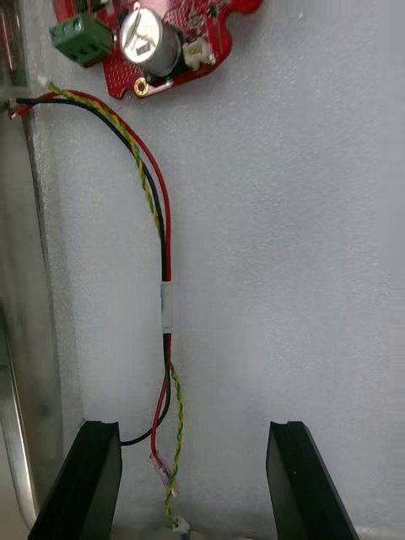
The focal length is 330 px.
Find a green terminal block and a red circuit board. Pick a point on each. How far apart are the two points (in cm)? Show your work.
Green terminal block: at (83, 38), depth ≈ 11.7 cm
Red circuit board: at (191, 19), depth ≈ 11.2 cm
Offset across the image ≈ 3.8 cm
Depth offset = 11.7 − 11.2 = 0.5 cm
Total distance = √(offset across the image² + depth offset²) = √(3.8² + 0.5²) = 3.8 cm
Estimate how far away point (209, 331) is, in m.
0.146
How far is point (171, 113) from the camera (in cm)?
13.0
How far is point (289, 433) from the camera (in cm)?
9.6
